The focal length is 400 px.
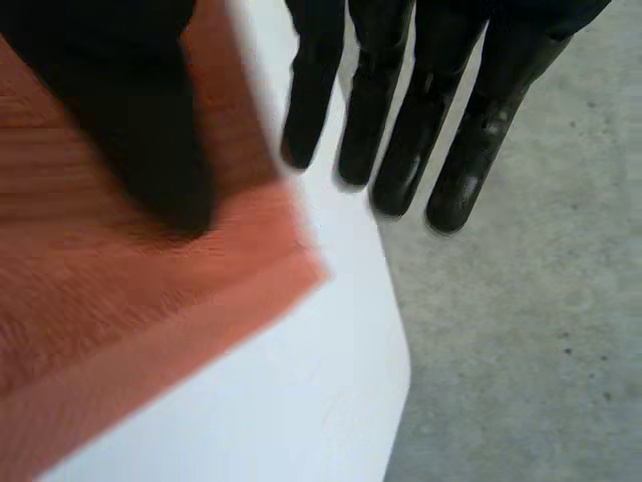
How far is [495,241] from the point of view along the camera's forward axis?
0.526m

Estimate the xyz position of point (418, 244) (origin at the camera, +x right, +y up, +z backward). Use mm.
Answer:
(144, -10, -563)

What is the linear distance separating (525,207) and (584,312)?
0.156 metres

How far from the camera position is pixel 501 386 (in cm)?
56.4

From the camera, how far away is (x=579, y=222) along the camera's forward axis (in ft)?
1.594

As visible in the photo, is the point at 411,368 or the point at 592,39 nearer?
the point at 592,39

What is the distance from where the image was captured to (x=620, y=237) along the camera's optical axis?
18.64 inches

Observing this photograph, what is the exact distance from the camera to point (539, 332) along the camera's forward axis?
530mm

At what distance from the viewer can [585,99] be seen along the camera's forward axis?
45.7 centimetres

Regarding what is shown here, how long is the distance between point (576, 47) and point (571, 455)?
53.6 centimetres

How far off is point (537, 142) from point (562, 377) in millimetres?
317

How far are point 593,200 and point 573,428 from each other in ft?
1.036

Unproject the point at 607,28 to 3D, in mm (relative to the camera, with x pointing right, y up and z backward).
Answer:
(323, 233, -436)

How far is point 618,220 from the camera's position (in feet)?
1.545

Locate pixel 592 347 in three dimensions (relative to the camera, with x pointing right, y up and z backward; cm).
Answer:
(35.9, -14.4, -51.1)

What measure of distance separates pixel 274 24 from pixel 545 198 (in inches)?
15.05

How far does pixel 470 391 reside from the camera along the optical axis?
1.909 ft

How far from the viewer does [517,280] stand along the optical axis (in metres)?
0.526

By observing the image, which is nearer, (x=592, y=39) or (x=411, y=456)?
(x=592, y=39)

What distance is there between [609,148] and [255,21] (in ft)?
1.386
